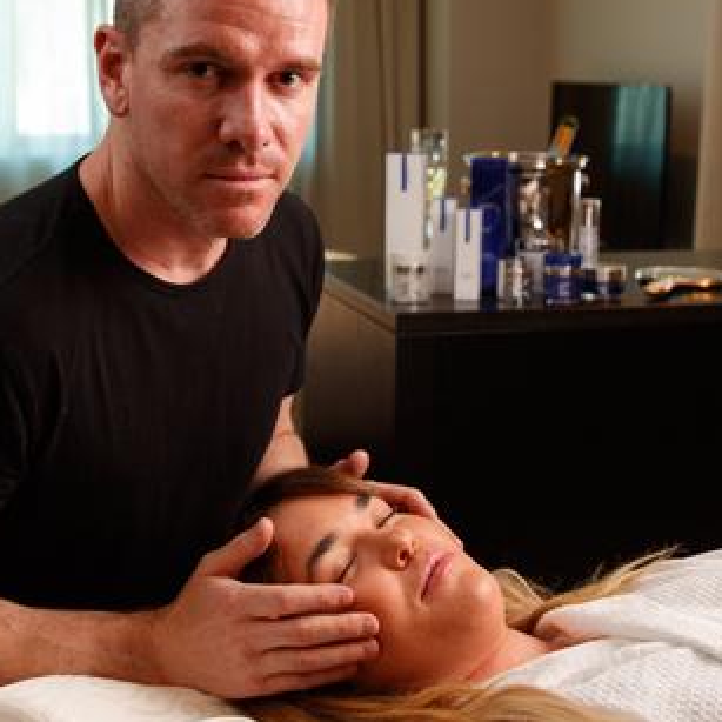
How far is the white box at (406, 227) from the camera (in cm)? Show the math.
Endpoints: (406, 151), (406, 302)
Physical span: about 24.0 cm
Span in pixels = 302 - 151 = 151 px
Focal length: about 1700 px
Distance from the camera = focal length * physical span / span in pixels = 1700 * 24.0 / 151 = 270.2 cm
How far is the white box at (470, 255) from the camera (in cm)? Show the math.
Endpoints: (469, 207), (467, 303)
Physical span: about 15.2 cm
Span in pixels = sqrt((469 - 467)^2 + (303 - 207)^2) = 96 px
Distance from the camera = focal length * physical span / span in pixels = 1700 * 15.2 / 96 = 269.2 cm
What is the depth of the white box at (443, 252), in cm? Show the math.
Endpoints: (445, 197), (441, 297)
Physical span: about 16.3 cm
Span in pixels = sqrt((445 - 441)^2 + (297 - 197)^2) = 100 px
Distance from the camera = focal length * physical span / span in pixels = 1700 * 16.3 / 100 = 277.1 cm
